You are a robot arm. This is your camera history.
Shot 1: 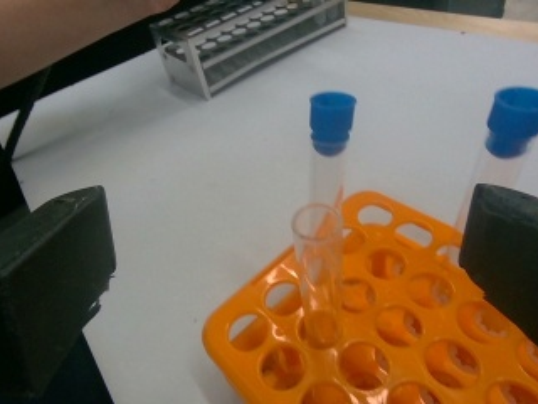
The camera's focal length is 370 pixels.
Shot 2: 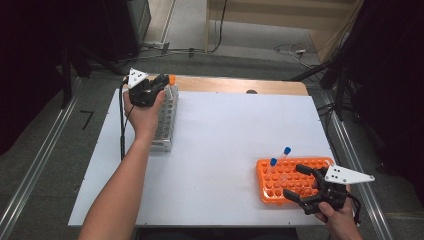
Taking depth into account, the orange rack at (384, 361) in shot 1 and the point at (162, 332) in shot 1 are 135 mm apart.
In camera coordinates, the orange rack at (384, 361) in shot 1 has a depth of 146 mm.
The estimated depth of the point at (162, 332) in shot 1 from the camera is 221 mm.
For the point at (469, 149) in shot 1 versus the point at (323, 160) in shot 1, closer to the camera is the point at (323, 160) in shot 1.
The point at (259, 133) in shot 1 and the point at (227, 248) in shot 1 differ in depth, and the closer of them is the point at (227, 248) in shot 1.
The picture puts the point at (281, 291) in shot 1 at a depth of 182 mm.
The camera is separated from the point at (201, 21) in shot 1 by 427 mm.
